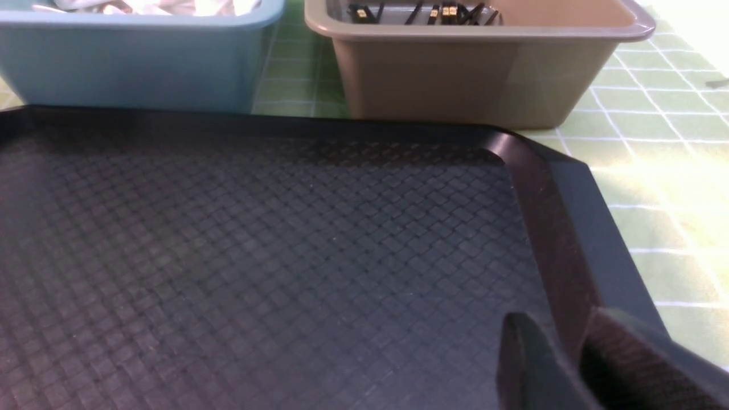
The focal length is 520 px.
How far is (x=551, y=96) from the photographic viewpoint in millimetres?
380

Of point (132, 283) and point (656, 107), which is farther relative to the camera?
point (656, 107)

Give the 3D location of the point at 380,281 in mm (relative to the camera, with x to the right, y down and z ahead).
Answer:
(3, 37, 289)

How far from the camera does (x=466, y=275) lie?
0.962 ft

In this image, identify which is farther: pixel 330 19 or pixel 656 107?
pixel 656 107

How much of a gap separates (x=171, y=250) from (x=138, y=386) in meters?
0.086

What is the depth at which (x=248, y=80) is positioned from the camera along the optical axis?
38.5cm

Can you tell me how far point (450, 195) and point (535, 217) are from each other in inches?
2.27

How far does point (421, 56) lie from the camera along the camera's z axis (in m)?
0.340

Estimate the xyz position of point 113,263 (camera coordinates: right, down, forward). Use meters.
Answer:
(-0.147, 0.027, 0.291)

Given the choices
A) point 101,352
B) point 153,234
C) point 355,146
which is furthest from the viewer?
point 355,146

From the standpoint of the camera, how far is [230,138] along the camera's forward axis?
386 mm

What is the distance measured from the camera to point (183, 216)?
32.2cm

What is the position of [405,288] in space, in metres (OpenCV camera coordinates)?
(0.017, 0.041, 0.285)

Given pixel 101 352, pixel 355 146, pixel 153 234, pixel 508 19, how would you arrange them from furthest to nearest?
pixel 508 19 → pixel 355 146 → pixel 153 234 → pixel 101 352

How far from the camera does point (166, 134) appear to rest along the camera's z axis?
0.385 m

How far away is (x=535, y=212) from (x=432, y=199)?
0.215 feet

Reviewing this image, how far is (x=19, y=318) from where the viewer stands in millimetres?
262

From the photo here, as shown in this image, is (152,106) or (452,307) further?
(152,106)

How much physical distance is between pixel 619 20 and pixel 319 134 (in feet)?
0.748

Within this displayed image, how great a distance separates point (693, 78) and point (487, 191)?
29.5cm

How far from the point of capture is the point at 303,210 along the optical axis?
0.330 m

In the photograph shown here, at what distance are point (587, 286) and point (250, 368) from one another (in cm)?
17.1
